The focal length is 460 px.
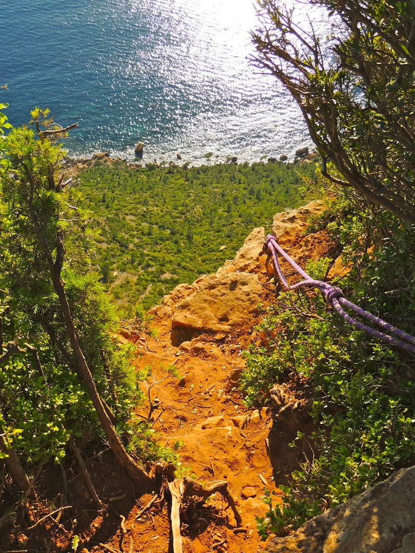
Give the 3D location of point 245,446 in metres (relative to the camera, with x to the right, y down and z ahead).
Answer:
(0.38, 1.71, 4.64)

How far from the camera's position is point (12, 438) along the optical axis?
2.86m

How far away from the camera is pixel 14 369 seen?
3.17 metres

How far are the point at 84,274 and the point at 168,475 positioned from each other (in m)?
1.93

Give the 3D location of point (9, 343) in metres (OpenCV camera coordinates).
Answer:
(-1.09, 0.37, 2.55)

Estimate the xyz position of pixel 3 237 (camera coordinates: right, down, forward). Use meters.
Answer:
(-1.46, -0.28, 3.32)

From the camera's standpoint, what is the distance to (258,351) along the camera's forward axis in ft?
17.7

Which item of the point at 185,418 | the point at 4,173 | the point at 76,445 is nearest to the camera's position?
the point at 4,173

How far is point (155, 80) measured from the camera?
42031 mm

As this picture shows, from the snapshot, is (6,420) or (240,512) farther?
(240,512)

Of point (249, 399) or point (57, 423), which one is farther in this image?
point (249, 399)

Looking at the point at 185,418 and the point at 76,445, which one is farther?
the point at 185,418

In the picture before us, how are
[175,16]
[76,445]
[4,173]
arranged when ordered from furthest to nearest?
[175,16], [76,445], [4,173]

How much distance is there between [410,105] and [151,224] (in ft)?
72.5

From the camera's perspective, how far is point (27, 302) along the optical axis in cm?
333

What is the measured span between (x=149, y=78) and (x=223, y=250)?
27991 millimetres

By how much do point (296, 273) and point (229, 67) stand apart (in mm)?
39351

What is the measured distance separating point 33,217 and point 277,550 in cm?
247

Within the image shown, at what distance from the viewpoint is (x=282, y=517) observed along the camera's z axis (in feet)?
9.64

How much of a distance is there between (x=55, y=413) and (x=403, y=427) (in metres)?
2.35

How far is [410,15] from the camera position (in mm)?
2604

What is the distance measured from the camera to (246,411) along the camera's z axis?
555 cm

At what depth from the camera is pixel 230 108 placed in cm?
3822
